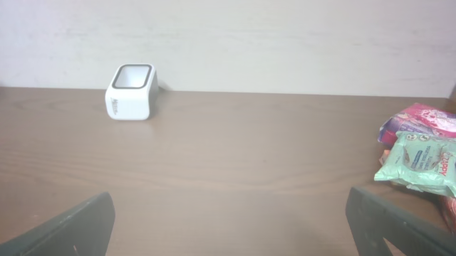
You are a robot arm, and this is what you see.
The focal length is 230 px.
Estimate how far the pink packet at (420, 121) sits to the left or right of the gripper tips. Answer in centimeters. For the pink packet at (420, 121): 33.0 cm right.
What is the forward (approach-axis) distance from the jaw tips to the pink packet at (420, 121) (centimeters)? That'd be 28.9 cm.
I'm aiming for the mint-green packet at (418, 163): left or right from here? Right, as far as I can tell.
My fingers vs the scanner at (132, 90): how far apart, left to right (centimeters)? From here, 19.1 cm left.
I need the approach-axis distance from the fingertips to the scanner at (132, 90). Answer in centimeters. That'd be 37.8 cm.
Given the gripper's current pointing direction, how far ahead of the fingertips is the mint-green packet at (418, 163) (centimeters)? 19.1 cm more.
